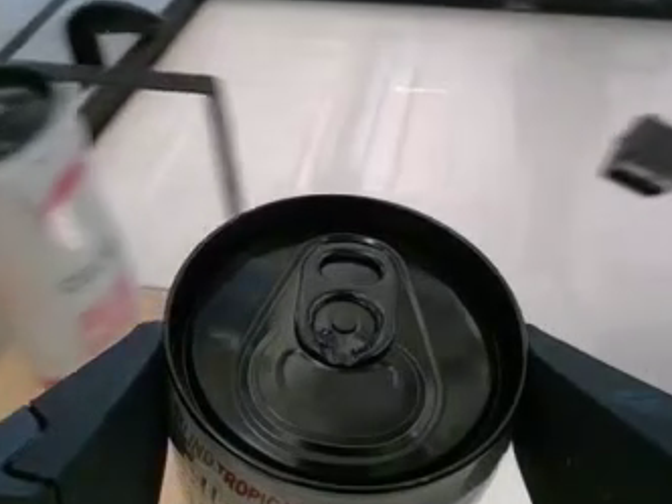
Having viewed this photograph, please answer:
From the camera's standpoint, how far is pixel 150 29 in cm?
60.5

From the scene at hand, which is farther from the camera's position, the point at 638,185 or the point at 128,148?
the point at 128,148

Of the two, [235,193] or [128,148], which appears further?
[128,148]

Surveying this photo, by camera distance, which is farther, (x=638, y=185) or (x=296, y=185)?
(x=296, y=185)

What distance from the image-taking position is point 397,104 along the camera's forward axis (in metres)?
0.555

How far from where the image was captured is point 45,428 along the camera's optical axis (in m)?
0.068

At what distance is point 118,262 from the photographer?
0.821 ft

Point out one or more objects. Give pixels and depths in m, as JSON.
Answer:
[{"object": "black-topped can", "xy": [345, 347], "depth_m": 0.092}]

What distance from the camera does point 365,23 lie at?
2.155 feet

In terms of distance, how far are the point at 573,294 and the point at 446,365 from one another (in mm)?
335

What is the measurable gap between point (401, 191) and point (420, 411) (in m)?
0.397

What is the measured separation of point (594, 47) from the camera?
59.8 centimetres

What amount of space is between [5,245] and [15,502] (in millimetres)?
172

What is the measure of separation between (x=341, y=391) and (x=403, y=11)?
2.112 feet

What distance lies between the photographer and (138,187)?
498mm

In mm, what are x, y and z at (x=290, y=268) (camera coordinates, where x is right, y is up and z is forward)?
(-7, -3, 104)

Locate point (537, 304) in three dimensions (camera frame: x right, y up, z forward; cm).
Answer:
(11.8, -3.1, 40.1)

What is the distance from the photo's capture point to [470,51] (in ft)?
1.989
